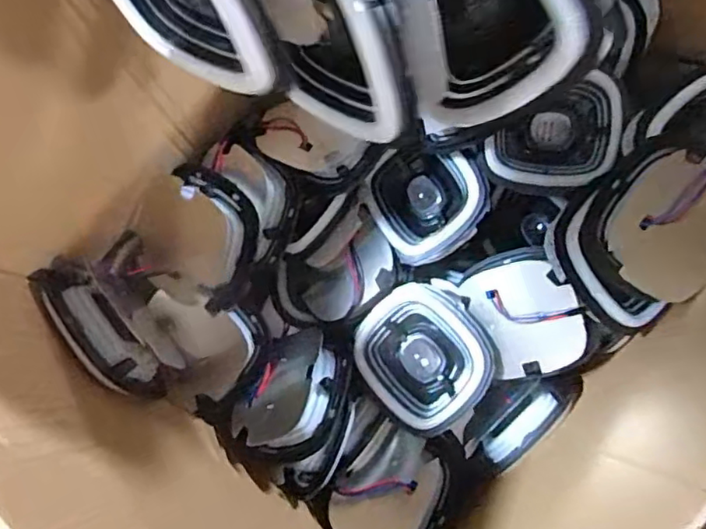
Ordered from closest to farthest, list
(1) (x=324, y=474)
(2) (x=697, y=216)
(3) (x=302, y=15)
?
(3) (x=302, y=15)
(2) (x=697, y=216)
(1) (x=324, y=474)

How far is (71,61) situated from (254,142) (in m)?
0.21

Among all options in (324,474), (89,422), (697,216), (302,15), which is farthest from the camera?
(324,474)

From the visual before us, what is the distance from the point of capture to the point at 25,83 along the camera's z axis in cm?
41.3

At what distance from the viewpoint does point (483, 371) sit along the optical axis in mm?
572

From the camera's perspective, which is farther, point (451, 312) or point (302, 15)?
point (451, 312)

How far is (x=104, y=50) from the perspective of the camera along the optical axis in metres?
0.45

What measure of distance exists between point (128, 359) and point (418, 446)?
32.4 cm

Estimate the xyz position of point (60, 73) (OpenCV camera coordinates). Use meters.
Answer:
(-0.204, -0.134, 0.432)

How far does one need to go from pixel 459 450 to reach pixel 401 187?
0.956 ft

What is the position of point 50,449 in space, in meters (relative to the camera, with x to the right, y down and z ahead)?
(-0.185, 0.114, 0.381)

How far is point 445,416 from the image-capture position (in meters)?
0.59

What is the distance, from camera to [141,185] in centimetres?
60.0

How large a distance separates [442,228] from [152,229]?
0.29 meters

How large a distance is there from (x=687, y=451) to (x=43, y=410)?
0.41 meters

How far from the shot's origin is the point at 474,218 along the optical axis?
60.3cm

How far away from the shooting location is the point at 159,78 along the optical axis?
0.52 metres

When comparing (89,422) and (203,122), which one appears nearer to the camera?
(89,422)

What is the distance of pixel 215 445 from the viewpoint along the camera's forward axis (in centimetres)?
61.3

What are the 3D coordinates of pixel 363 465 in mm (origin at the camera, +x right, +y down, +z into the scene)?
(11, 212, 628)

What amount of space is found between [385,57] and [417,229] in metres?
0.38

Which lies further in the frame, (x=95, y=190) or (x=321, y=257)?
(x=321, y=257)

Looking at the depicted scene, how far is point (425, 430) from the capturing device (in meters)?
0.60
